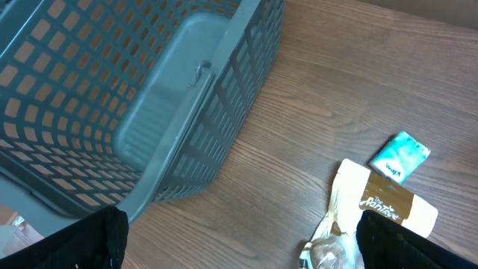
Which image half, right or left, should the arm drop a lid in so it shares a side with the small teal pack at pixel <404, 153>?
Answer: right
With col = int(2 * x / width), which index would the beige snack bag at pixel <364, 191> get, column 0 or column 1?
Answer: column 1
